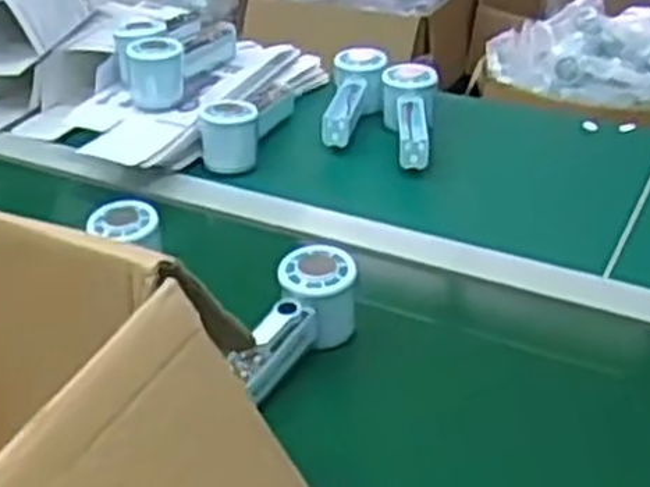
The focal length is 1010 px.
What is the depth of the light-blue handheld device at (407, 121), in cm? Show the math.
Edges: (409, 62), (409, 170)
True size ≈ 11.1 cm
Size in the image = 170 − 62 = 108 px
Distance from the camera = focal length × true size ÷ size in the image = 1010 × 11.1 ÷ 108 = 103.8 cm
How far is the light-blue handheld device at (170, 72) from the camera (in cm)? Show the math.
Edges: (126, 75), (237, 51)
True size ≈ 11.9 cm
Size in the image = √((237 − 126)² + (75 − 51)²) = 114 px
Distance from the camera = focal length × true size ÷ size in the image = 1010 × 11.9 ÷ 114 = 105.4 cm
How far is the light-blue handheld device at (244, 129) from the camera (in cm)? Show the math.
Edges: (198, 112), (292, 112)
True size ≈ 9.6 cm
Size in the image = 292 − 198 = 94 px
Distance from the camera = focal length × true size ÷ size in the image = 1010 × 9.6 ÷ 94 = 103.1 cm
